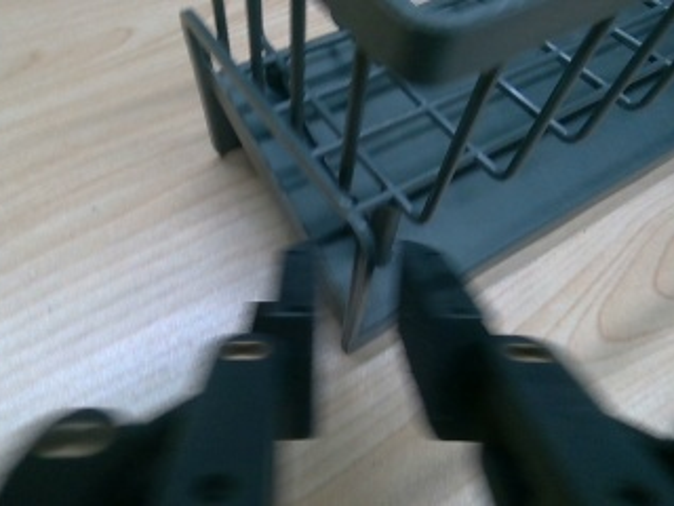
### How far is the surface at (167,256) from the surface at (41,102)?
9.4cm

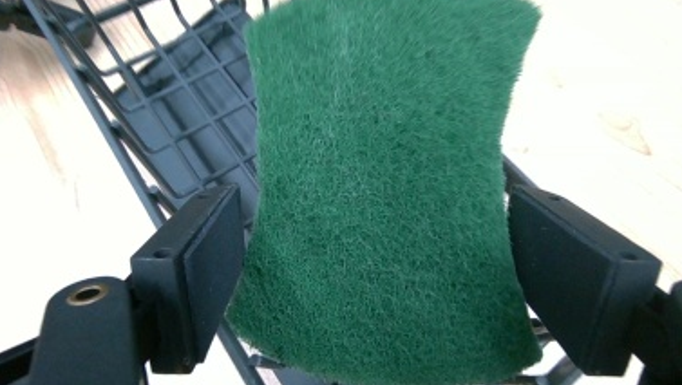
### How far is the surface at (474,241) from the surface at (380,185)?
2.7cm

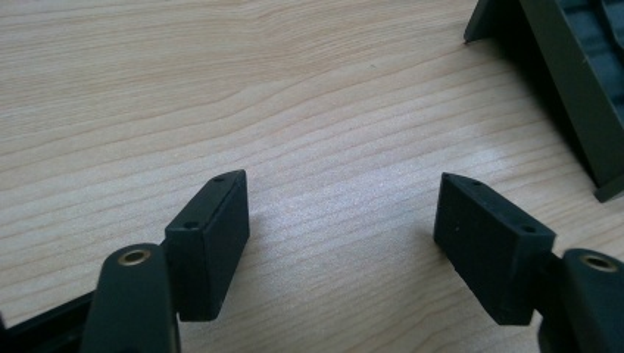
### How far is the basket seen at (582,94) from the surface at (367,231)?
9.0cm

